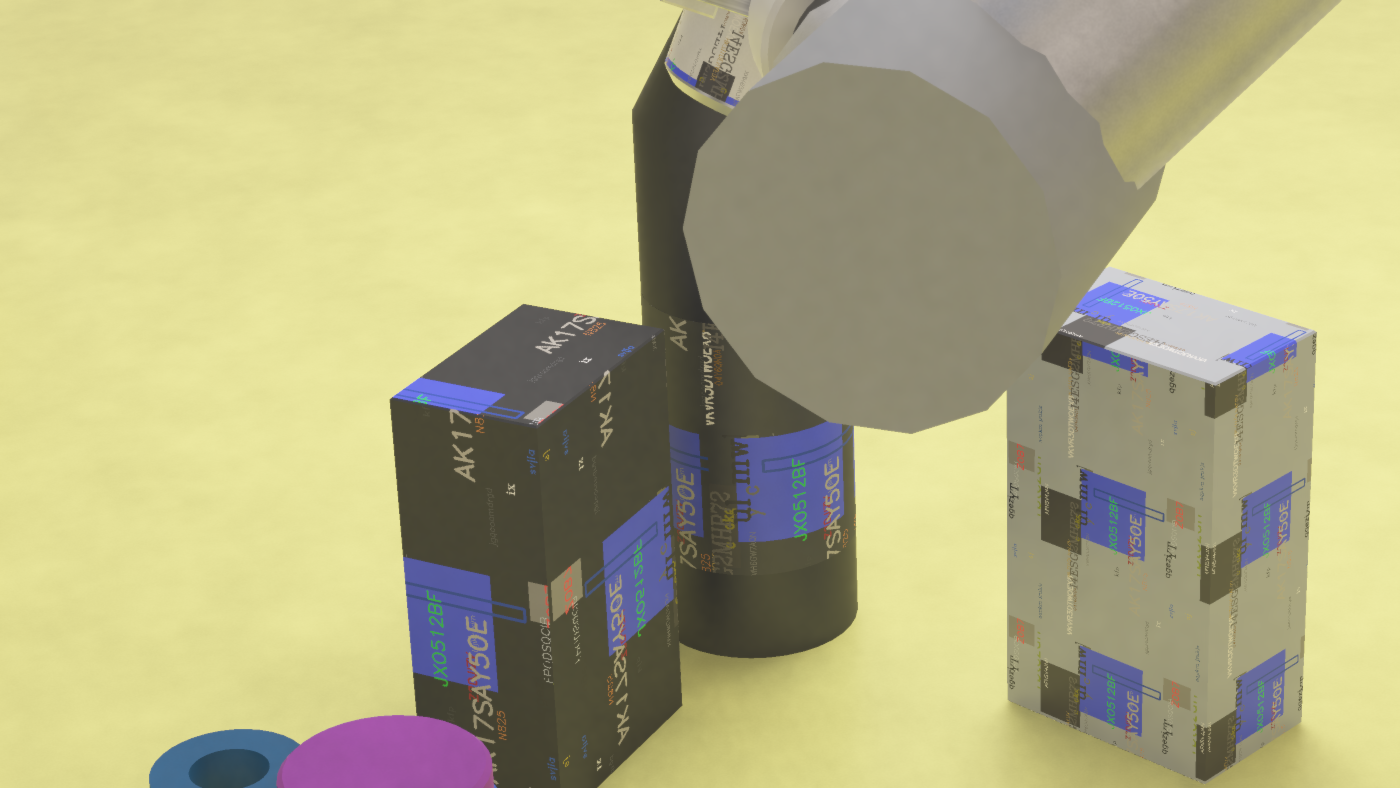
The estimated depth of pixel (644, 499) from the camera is 4.5 ft.
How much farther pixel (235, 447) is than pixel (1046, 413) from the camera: 1.1 ft.
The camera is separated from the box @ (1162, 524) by 4.3 ft.
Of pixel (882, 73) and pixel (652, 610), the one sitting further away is pixel (652, 610).
